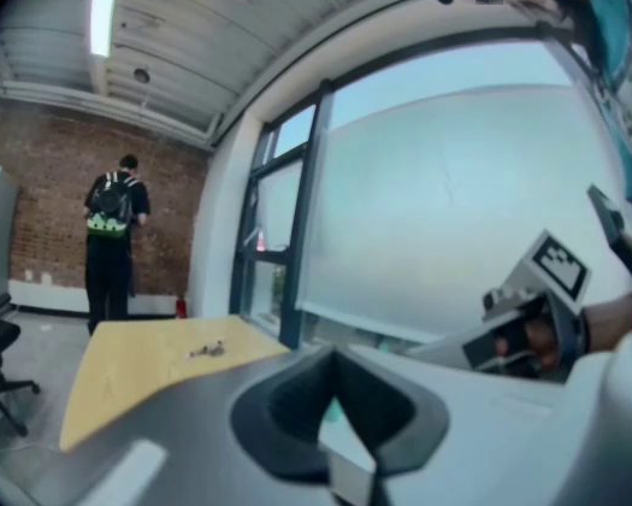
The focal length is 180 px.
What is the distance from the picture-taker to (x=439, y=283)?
0.626 meters

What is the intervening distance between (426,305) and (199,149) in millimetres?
3211

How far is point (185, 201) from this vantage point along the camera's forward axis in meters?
2.228

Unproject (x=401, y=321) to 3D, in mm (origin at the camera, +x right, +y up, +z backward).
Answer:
(371, -299, -713)

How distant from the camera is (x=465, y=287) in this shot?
55.6cm

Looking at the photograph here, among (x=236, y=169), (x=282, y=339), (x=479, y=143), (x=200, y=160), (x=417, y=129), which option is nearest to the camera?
(x=479, y=143)

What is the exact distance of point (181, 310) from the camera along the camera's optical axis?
180.1 cm

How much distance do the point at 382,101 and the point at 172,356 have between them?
1.614 meters

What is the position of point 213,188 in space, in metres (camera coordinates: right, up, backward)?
(-1.156, 0.723, -1.865)

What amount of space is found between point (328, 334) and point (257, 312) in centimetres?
96.5

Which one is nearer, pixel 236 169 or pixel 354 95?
pixel 354 95

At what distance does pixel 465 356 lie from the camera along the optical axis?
0.090 m

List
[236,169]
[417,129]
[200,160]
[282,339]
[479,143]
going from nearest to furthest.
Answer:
[479,143]
[417,129]
[282,339]
[236,169]
[200,160]

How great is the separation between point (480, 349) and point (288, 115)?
2.167 meters

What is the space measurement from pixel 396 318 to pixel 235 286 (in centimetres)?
152.6

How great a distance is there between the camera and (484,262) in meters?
0.517

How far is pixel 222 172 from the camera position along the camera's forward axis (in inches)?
67.85

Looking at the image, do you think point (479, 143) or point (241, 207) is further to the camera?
point (241, 207)

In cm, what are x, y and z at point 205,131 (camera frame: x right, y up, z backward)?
(-172.6, 185.1, -229.5)

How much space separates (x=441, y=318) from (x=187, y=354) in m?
0.899

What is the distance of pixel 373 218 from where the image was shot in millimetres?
875

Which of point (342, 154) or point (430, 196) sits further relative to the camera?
point (342, 154)

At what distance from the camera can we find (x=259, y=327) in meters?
1.497
